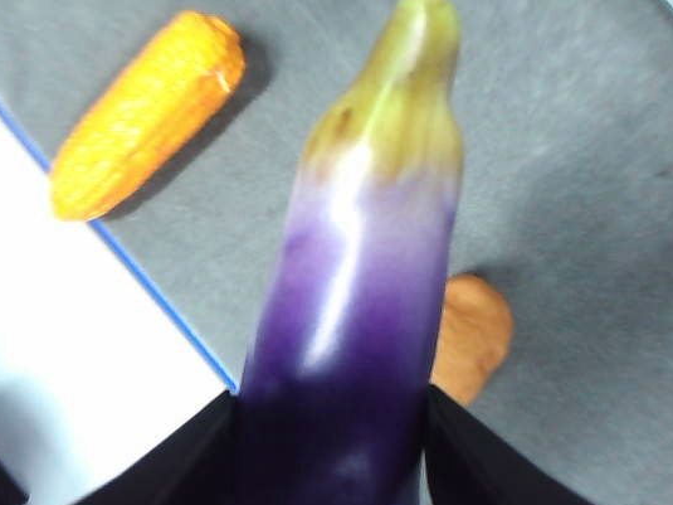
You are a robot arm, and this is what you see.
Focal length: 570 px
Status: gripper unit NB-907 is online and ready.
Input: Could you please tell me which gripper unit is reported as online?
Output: Unit NB-907
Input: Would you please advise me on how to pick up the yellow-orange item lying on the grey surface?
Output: Grasp it gently across its narrow middle, with one jaw on each long side.
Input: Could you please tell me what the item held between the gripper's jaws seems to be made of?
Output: It seems to be made of smooth, glossy plastic, like a toy or imitation vegetable.
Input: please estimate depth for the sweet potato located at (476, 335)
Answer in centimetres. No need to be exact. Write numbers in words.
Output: twenty-six centimetres
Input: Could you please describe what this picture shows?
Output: A dark gripper holds a purple eggplant with a yellowish-green top above a grey surface, where a yellow-orange corn cob and a rounded orange-brown item are lying near a white area with a blue edge.
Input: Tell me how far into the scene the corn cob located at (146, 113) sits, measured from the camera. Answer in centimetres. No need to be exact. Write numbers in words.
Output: twenty-nine centimetres
